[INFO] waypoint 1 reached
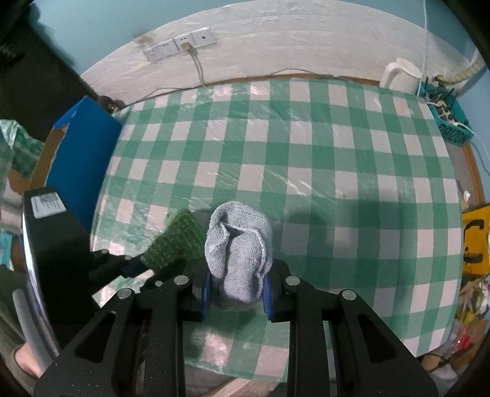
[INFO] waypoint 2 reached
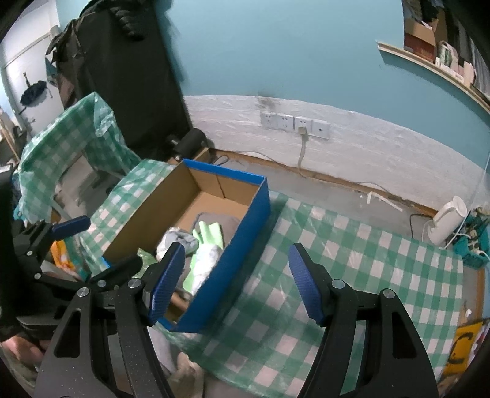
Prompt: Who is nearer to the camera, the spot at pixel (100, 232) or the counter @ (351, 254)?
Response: The counter @ (351, 254)

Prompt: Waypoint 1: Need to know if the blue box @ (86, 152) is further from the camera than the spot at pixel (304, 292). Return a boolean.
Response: True

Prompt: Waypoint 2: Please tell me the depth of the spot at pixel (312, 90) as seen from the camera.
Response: Approx. 25.4 inches

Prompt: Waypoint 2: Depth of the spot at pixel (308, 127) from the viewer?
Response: Approx. 31.0 inches

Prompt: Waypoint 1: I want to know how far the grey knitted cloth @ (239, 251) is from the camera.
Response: Approx. 3.6 inches

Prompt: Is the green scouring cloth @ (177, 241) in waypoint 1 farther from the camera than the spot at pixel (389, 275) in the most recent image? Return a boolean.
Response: False

